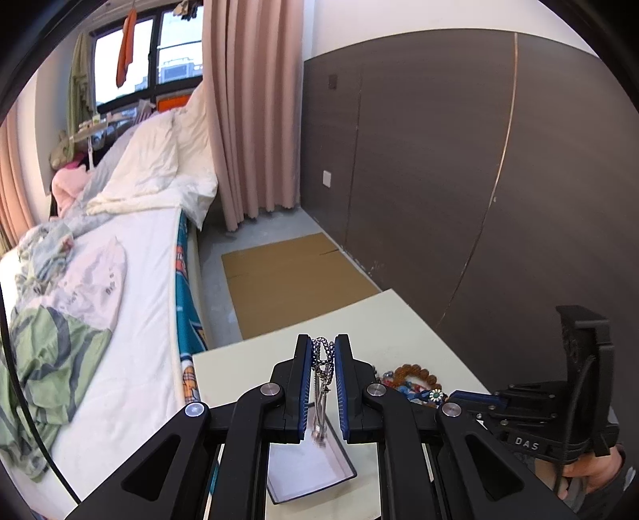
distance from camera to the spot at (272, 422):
6.8 centimeters.
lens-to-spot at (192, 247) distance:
100.7 centimeters.
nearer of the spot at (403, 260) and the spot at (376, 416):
The spot at (376, 416).
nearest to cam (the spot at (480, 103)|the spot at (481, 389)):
The spot at (481, 389).
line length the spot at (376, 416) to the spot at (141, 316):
56.5 centimeters.
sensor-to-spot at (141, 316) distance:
44.1 centimeters.
